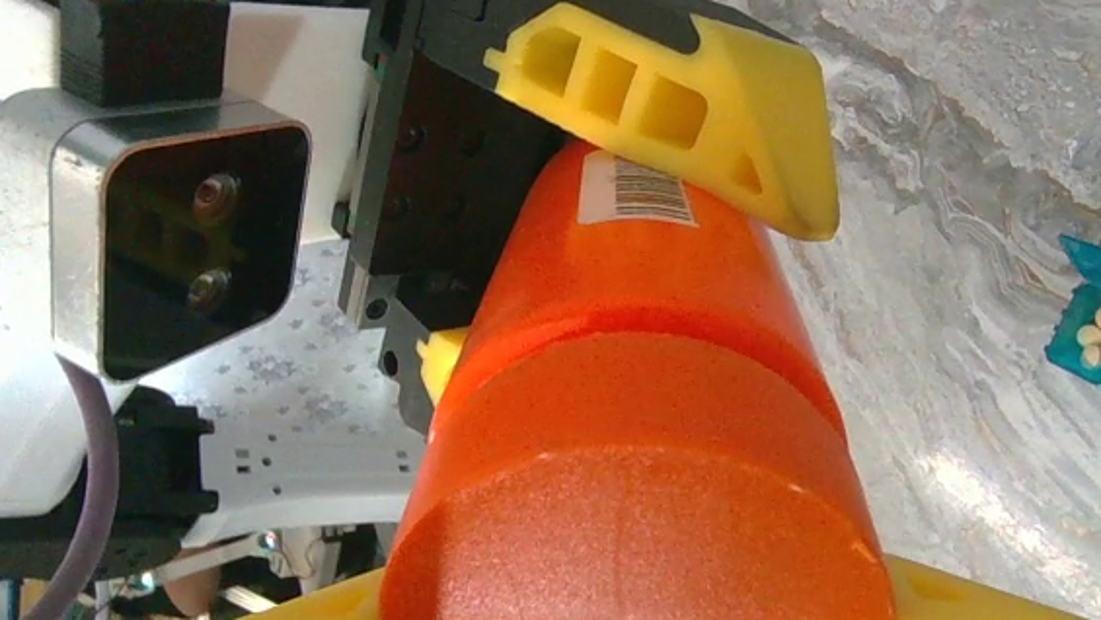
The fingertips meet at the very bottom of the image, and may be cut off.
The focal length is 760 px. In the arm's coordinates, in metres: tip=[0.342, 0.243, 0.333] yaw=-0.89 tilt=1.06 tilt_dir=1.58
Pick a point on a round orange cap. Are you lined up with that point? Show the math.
Round orange cap: pixel (644, 581)
Going straight down, the gripper lands: right of the picture
Offset right in the picture ≈ 0.022 m, ignoring height (the point only appears left of the landing spot because of the viewpoint)
Offset up in the picture ≈ 0.008 m
Picture right, in the arm's axes = (cos(yaw), sin(yaw)) = (cos(-0.89), sin(-0.89)) = (0.629, -0.777)
Picture up, in the arm's axes = (-sin(yaw), cos(yaw)) = (0.777, 0.629)
Move = offset right · picture right + offset up · picture up = 0.022 · (0.629, -0.777) + 0.008 · (0.777, 0.629) = (0.020, -0.012) m
New position = tip + move = (0.342, 0.243) + (0.020, -0.012) = (0.362, 0.231) m
Length of the move = √(0.020² + (-0.012)²) = 0.023 m
Lined up (within 0.02 m)? 0.023 ≥ 0.02, so no
